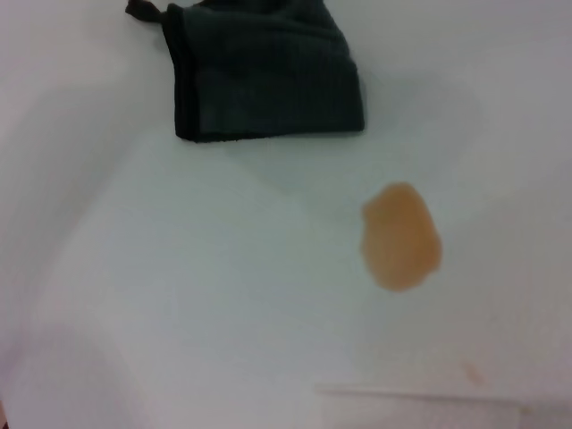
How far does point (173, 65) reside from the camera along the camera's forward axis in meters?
0.32

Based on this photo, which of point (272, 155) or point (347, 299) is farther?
point (272, 155)

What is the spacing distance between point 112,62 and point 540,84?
0.808 feet

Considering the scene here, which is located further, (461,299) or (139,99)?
(139,99)

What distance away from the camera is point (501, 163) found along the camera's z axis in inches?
10.84

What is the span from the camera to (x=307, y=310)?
9.94 inches

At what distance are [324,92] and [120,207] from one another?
124 mm

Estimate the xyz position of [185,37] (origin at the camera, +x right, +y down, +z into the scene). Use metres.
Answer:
(-0.059, -0.099, 0.300)

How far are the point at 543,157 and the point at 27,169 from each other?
275 millimetres

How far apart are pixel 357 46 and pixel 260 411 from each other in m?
0.21

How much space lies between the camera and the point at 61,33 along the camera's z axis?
346mm

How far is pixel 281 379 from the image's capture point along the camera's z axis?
24.0 cm

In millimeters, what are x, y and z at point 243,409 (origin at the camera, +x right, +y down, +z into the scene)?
(-21, 84, 237)

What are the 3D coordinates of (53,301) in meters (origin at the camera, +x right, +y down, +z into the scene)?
(-0.117, 0.042, 0.268)

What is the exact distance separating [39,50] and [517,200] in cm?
29.4

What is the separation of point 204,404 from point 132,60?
0.680ft

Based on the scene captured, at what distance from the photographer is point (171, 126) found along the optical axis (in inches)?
12.06

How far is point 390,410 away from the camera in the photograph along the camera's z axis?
231 millimetres

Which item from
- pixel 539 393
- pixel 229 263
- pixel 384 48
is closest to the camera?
pixel 539 393

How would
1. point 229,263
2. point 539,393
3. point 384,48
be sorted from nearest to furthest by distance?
1. point 539,393
2. point 229,263
3. point 384,48

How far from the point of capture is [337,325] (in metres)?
0.25

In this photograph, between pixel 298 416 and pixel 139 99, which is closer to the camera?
pixel 298 416

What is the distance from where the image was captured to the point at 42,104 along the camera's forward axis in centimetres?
32.3
